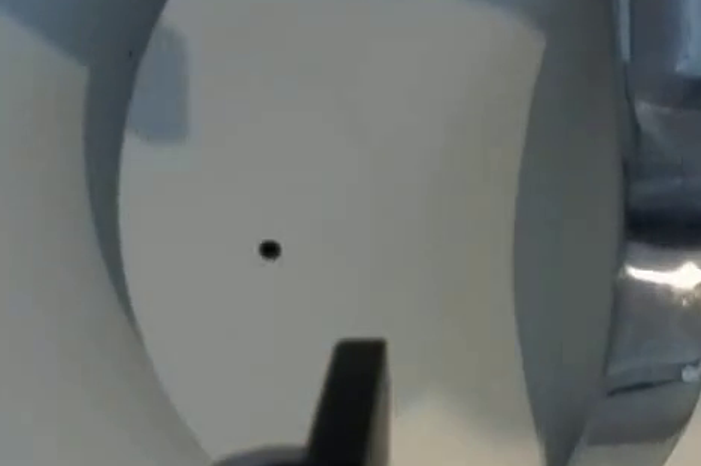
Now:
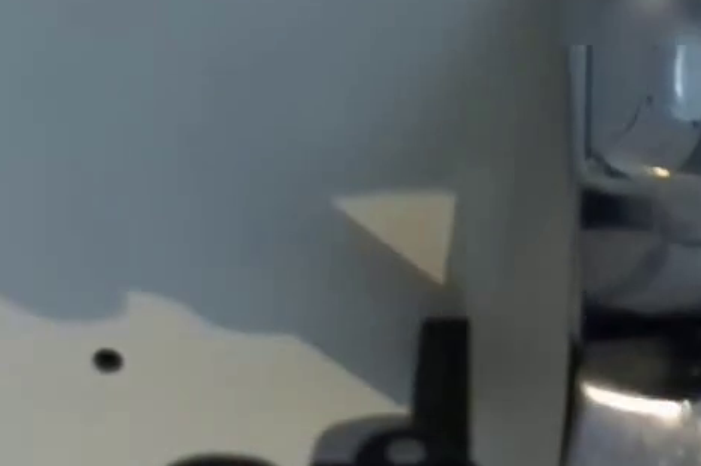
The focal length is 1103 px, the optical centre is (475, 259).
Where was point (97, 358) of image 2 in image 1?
[262, 248]
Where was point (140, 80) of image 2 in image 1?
[309, 37]
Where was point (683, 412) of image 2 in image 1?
out of view
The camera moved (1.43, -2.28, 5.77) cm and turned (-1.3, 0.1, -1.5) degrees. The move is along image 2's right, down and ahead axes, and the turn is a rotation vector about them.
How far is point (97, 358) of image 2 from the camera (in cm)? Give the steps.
In image 1: (262, 248)
Lens distortion: small
With the camera's turn undone = (262, 248) rotated by (1.3, -0.1, 1.5) degrees = (261, 217)
Shift in x = 261 - 97 = 164 px
Pixels from centre = 261 - 475 = -214 px
Depth = (focal length × move right - pixels from centre × move ahead) / shift = (1103 × 1.43 - (-214) × 5.77) / 164 = (1577.29 - (-1234.78)) / 164 = 2812.07 / 164 = 17.1 cm
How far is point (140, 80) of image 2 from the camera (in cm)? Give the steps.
In image 1: (309, 37)
Lens distortion: small
With the camera's turn undone = (309, 37) rotated by (1.3, -0.1, 1.5) degrees = (312, 6)
Shift in x = 312 - 140 = 172 px
Pixels from centre = 312 - 475 = -163 px
Depth = (focal length × move right - pixels from centre × move ahead) / shift = (1103 × 1.43 - (-163) × 5.77) / 172 = (1577.29 - (-940.51)) / 172 = 2517.8 / 172 = 14.6 cm
